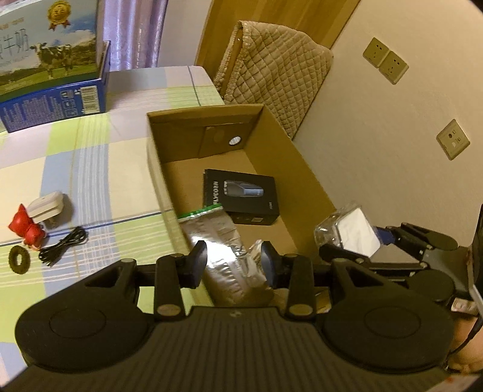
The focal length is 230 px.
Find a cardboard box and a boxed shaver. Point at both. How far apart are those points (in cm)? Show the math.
Cardboard box: at (188, 140), depth ≈ 37.7 cm
Boxed shaver: at (247, 196), depth ≈ 36.4 cm
Gap across the image ≈ 13.8 cm
Depth gap = 37.7 - 36.4 = 1.3 cm
Straight-line distance = sqrt(gap across the image^2 + depth gap^2) = sqrt(13.8^2 + 1.3^2) = 13.9 cm
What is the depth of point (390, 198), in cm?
61.2
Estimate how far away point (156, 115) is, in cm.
29.4
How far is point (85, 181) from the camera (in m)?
0.34
